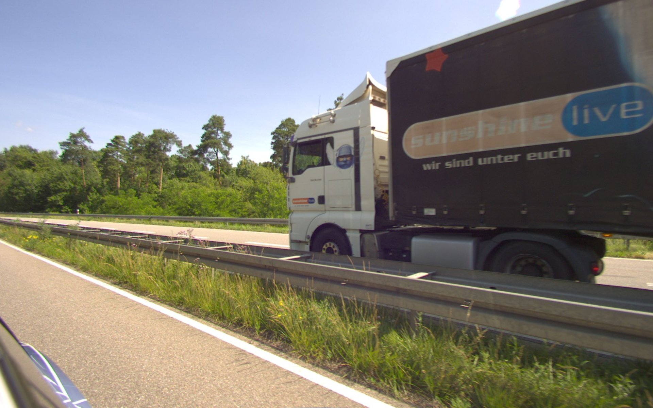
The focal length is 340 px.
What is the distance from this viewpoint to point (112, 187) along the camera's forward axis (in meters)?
77.7

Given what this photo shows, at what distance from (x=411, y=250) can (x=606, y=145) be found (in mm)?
2949

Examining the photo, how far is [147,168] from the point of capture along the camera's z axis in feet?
235

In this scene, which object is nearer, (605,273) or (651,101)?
(651,101)

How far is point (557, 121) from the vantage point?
14.4 feet

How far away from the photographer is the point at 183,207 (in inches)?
1274

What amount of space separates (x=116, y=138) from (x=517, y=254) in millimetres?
89644

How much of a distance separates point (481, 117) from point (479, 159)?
710 mm

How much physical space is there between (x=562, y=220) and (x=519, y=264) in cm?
78

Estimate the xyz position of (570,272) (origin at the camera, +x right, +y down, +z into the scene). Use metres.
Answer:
(3.18, 0.86, 4.32)

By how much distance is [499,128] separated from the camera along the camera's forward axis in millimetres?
4827

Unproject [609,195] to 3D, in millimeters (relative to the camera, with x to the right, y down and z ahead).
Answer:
(3443, -89, 4056)

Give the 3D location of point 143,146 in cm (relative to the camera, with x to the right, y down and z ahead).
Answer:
(-3744, -1157, 7147)

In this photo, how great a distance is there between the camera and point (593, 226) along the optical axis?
4.17 meters

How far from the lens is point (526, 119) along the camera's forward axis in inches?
181

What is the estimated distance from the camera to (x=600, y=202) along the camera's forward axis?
4.09m

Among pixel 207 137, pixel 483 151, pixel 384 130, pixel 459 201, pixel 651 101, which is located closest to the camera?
pixel 651 101

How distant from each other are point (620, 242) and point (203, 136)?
2264 inches

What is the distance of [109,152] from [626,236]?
88.3 m

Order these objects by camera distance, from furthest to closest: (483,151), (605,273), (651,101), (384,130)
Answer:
(384,130) > (483,151) > (605,273) > (651,101)

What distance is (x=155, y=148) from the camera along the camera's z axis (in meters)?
65.7

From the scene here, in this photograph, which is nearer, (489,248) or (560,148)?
(560,148)

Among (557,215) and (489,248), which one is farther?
(489,248)
